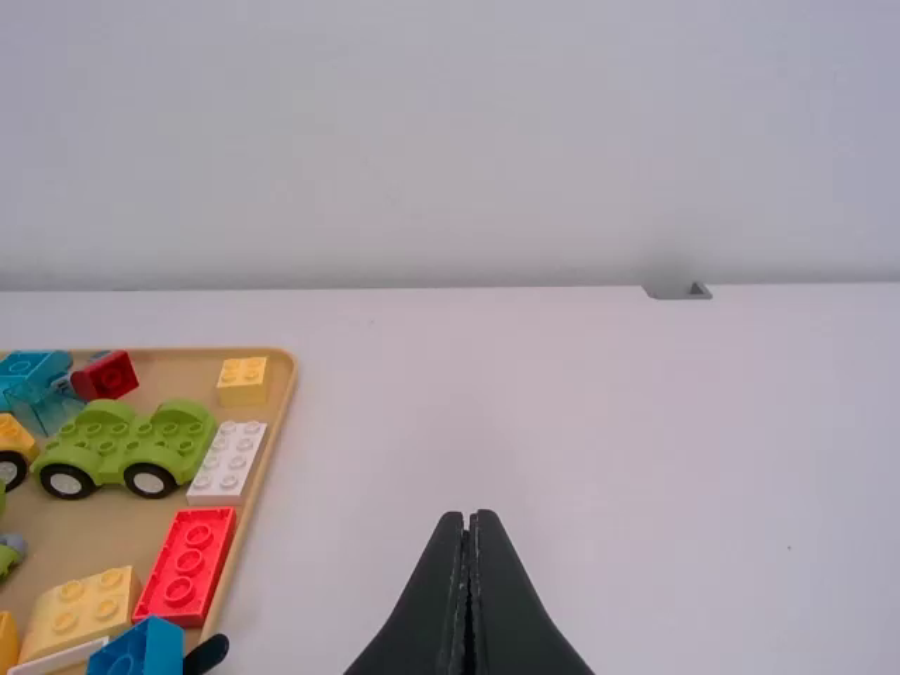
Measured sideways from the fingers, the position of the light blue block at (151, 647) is 12.8 centimetres left.
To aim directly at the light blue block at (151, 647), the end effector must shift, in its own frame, down.
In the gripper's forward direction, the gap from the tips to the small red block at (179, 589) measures 12.2 centimetres.
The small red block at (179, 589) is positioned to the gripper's left.
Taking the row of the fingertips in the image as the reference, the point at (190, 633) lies below it.
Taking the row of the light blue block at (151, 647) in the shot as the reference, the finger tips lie above it.
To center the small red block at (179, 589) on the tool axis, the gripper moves 14.3 centimetres left and 16.0 centimetres down.
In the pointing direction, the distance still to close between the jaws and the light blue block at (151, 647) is 7.5 centimetres.
